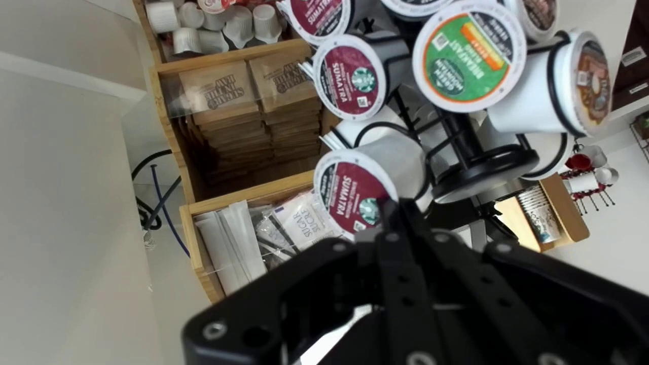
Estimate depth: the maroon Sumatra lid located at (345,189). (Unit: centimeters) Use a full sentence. The distance between the lens and the maroon Sumatra lid located at (345,189) is 17.6 centimeters.
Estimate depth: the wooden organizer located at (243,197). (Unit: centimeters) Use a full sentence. The distance between the lens and the wooden organizer located at (243,197) is 31.2 centimeters.
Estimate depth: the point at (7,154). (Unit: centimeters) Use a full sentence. The distance between the lens and the point at (7,154) is 29.9 centimeters.
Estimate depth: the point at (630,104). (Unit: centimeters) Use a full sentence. The distance between the lens and the point at (630,104) is 164.3 centimeters.
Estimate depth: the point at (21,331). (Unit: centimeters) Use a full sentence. The distance between the lens and the point at (21,331) is 26.0 centimeters.
